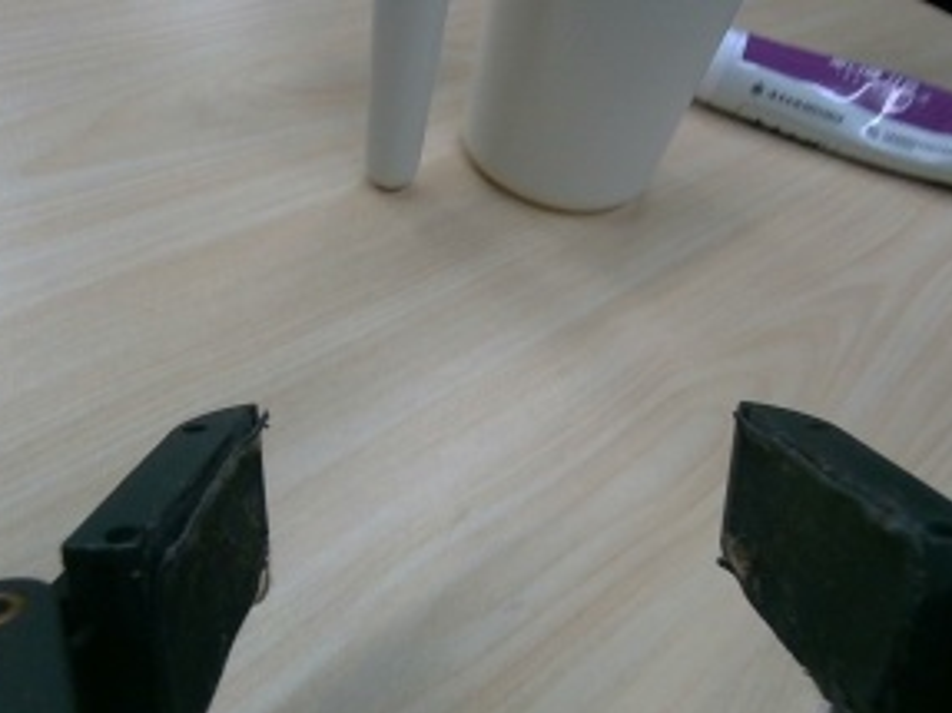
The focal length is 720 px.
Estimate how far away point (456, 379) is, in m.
0.190
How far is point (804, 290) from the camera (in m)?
0.243
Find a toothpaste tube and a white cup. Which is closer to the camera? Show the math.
Toothpaste tube: pixel (877, 117), depth ≈ 29.3 cm
White cup: pixel (595, 64), depth ≈ 20.4 cm
Comparison: 20.4 < 29.3
Answer: white cup
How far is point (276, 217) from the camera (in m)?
0.217
